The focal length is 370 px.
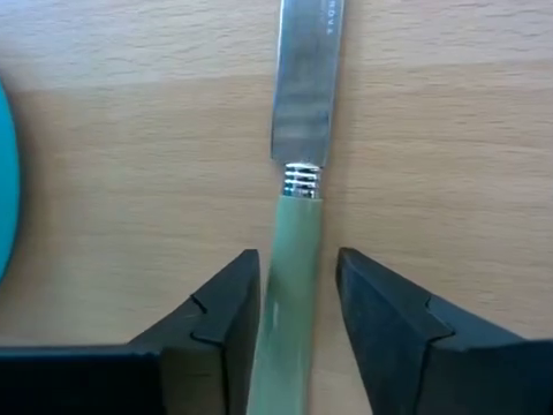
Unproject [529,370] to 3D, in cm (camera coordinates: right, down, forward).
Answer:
(2.7, 1.7, 3.9)

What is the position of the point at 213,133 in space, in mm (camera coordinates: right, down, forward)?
(-20, -24, 120)

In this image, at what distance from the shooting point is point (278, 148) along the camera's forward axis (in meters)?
0.11

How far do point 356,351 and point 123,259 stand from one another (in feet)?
0.28

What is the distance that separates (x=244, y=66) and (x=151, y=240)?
65 millimetres

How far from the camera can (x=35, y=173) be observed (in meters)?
0.14

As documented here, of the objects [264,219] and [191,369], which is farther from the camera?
[264,219]

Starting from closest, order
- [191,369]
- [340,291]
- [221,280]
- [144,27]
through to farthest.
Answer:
[191,369] < [221,280] < [340,291] < [144,27]

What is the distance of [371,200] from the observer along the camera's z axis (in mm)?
107

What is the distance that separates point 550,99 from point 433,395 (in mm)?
78

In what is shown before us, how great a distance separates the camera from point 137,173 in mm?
129

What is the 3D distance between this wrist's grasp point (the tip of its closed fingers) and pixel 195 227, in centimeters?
4.0

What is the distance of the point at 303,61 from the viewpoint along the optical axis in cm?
10.8

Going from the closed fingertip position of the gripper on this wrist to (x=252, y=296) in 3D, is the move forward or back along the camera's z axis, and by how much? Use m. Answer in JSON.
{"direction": "back", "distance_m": 0.022}

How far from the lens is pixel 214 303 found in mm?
72

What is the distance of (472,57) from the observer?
0.10m

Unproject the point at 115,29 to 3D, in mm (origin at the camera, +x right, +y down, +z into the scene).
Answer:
(-57, -63, 130)

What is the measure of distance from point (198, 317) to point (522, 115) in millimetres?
91

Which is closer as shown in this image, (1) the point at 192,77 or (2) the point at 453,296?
(2) the point at 453,296

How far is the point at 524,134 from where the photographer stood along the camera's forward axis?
9.5cm

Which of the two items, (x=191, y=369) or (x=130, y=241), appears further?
(x=130, y=241)

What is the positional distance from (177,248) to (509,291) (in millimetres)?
98

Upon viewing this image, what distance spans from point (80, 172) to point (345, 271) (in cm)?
10.2

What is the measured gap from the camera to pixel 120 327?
13.3 cm

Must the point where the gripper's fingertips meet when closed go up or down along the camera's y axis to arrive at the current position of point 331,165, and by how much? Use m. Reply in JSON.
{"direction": "up", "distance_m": 0.030}

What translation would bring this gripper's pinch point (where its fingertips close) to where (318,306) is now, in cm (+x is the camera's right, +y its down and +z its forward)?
(0.3, 1.1, 0.1)

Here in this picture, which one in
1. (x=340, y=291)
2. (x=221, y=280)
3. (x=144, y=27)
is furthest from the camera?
(x=144, y=27)
